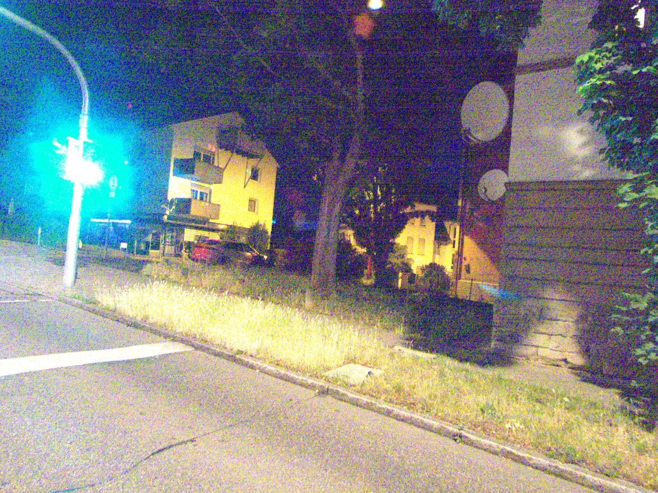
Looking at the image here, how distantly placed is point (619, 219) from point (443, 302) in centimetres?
813

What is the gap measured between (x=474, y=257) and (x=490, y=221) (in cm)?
200

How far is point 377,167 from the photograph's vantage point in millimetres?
13118

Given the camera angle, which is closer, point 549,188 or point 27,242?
point 549,188

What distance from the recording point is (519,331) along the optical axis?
22.5ft

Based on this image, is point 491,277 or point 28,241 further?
point 28,241

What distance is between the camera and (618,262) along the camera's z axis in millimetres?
6177

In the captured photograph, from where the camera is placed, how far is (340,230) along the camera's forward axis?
40.7ft

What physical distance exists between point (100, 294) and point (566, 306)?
8.35 meters

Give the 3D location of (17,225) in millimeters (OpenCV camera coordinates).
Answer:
(-17787, -1164, 24997)

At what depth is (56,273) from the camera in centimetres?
1170

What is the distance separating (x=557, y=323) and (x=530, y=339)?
0.50m

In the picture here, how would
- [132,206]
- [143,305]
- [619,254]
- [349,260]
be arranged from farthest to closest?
1. [132,206]
2. [349,260]
3. [143,305]
4. [619,254]

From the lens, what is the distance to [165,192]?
30.2 m

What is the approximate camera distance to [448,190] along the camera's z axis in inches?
1930

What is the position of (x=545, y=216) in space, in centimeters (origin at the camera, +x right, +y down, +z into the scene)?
(366, -49, 682)

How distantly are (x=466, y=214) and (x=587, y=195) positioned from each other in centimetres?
1595

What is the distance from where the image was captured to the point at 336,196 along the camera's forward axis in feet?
39.4

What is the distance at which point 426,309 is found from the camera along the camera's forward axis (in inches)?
453

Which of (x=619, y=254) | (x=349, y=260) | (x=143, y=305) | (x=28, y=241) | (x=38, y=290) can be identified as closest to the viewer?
(x=619, y=254)

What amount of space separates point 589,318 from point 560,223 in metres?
1.53

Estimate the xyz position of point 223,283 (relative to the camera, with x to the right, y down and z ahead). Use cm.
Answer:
(-302, 101, 1214)

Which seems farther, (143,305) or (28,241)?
(28,241)
